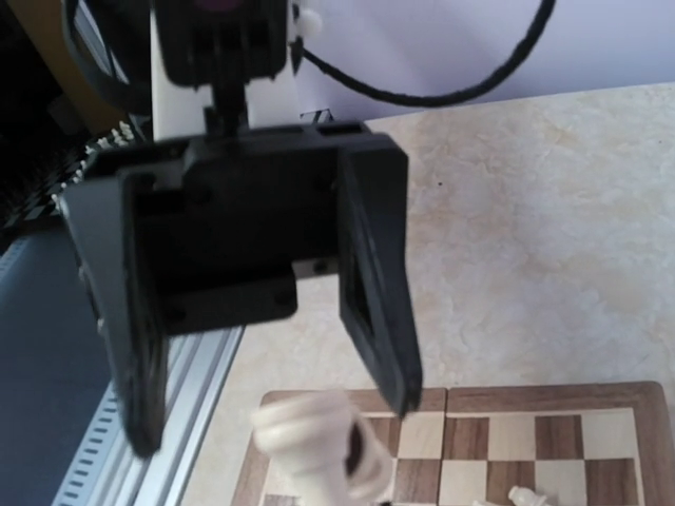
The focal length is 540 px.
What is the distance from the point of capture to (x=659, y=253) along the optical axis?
0.41 metres

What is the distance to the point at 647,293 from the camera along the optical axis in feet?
1.27

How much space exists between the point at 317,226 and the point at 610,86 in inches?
23.54

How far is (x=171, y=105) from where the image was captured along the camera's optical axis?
17.2 cm

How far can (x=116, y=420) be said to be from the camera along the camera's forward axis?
0.47 metres

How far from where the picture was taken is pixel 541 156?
1.786 ft

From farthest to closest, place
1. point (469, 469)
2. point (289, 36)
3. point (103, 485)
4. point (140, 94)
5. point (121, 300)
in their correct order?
point (103, 485) > point (469, 469) > point (140, 94) > point (289, 36) > point (121, 300)

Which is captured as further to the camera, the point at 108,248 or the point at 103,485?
the point at 103,485

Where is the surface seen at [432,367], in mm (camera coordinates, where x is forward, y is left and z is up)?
(409, -78, -88)

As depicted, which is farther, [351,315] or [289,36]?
[351,315]

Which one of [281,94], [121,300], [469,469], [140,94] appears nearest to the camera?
[121,300]

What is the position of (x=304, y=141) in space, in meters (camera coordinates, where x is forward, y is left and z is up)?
(0.171, 0.009, 0.036)

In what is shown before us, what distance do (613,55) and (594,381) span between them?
1.444 feet

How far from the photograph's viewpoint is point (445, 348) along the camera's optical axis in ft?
1.37

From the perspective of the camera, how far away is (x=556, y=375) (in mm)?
368

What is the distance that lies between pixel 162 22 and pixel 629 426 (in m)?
0.33

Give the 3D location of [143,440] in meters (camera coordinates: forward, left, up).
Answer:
(0.111, 0.041, -0.041)

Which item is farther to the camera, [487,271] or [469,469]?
[487,271]

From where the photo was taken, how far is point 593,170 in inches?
19.89

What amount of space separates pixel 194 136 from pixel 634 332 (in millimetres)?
347

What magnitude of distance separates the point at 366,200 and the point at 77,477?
1.392 feet

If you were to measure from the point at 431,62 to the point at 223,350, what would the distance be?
0.45 m

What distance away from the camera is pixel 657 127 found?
51.9 cm
